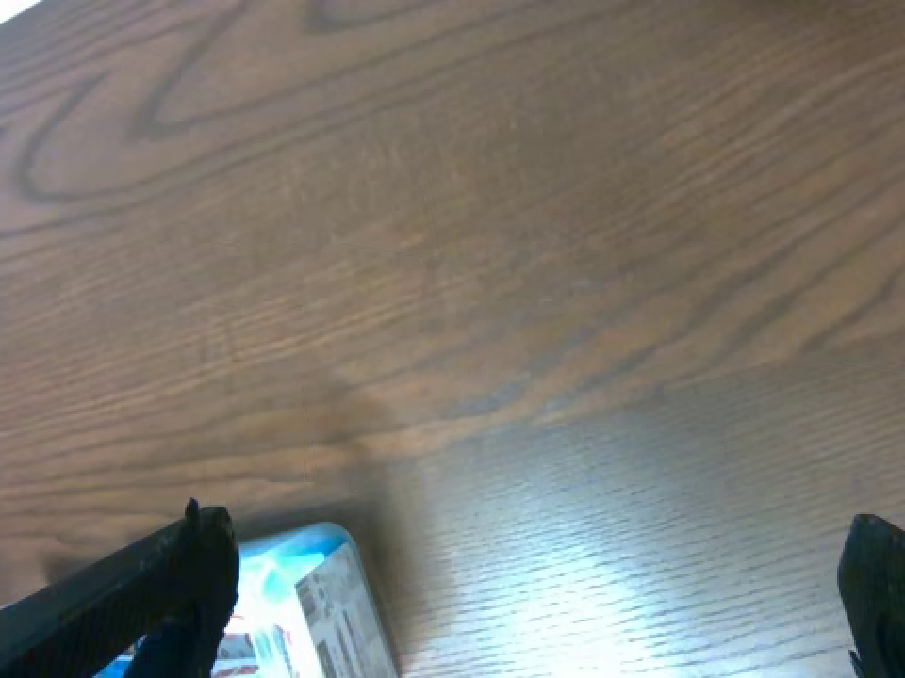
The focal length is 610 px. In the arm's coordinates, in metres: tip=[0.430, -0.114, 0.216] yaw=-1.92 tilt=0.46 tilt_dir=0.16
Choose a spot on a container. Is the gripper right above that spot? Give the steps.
Container: pixel (308, 601)
Where the gripper would land: (643, 393)
Gap right in the picture ~ -0.164 m
Gap up in the picture ~ -0.108 m
Picture right, in the arm's axes = (cos(yaw), sin(yaw)) = (cos(-1.92), sin(-1.92)) = (-0.342, -0.940)
Picture up, in the arm's axes = (-sin(yaw), cos(yaw)) = (0.940, -0.342)
Move = gap right * picture right + gap up * picture up = -0.164 * (-0.342, -0.940) + (-0.108) * (0.940, -0.342) = (-0.045, 0.191) m
Target = tip + move = (0.430, -0.114) + (-0.045, 0.191) = (0.385, 0.077) m
Distance to move = sqrt((-0.045)**2 + 0.191**2) = 0.196 m
Lined up (within 0.02 m)? 0.196 >= 0.02, so no
